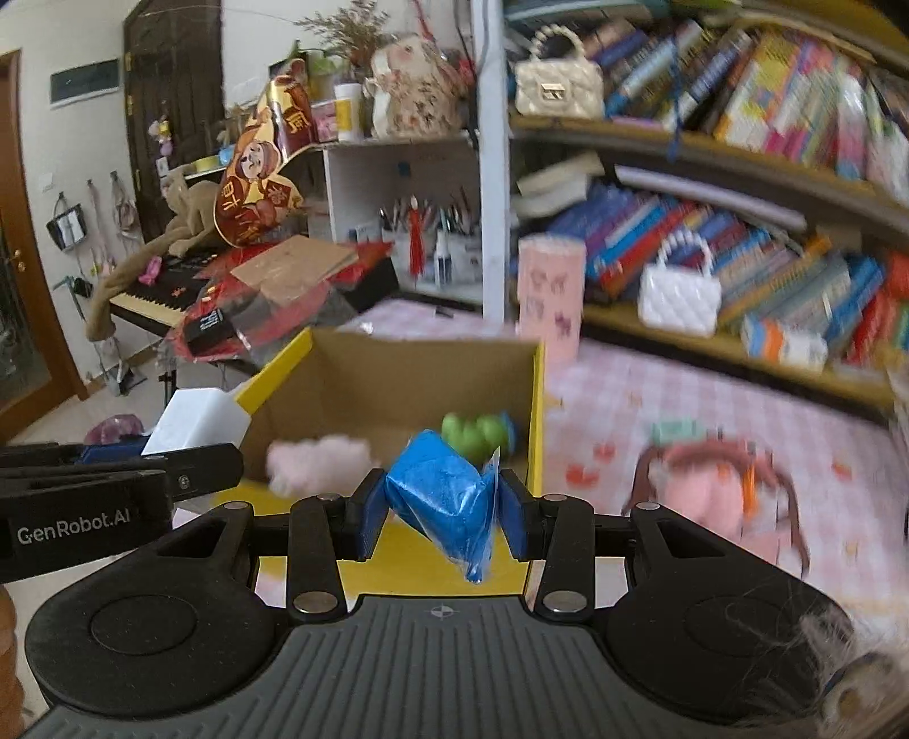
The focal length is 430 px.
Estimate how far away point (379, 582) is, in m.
0.246
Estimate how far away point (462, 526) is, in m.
0.114
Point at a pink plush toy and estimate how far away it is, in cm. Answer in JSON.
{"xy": [329, 463], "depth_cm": 32.3}
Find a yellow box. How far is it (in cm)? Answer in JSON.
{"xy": [380, 391], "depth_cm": 43.2}
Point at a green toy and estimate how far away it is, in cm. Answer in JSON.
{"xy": [475, 440], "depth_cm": 37.8}
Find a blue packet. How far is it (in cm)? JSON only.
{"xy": [433, 488], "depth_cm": 12.3}
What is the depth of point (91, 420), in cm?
170.2
